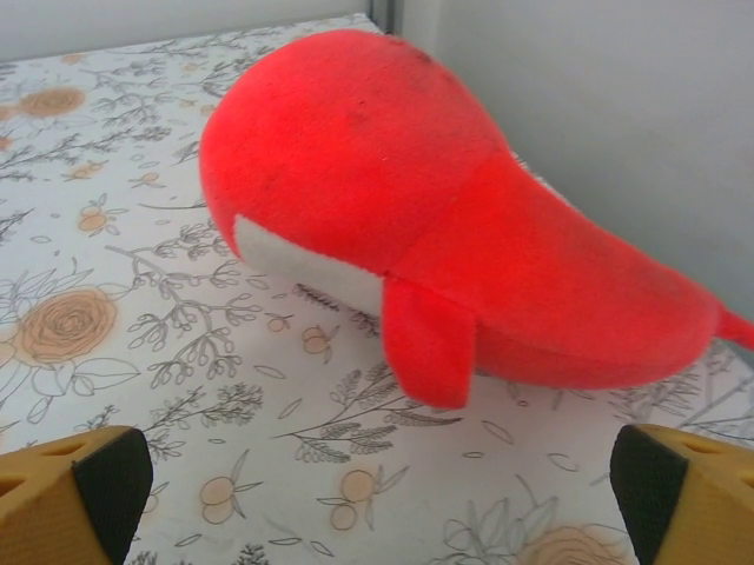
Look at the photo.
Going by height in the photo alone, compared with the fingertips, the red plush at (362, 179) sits higher.
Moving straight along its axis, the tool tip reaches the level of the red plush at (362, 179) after 7.7 centimetres.
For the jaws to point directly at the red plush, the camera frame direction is up.
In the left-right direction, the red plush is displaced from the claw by 0.6 centimetres to the left.
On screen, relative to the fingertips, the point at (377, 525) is lower.
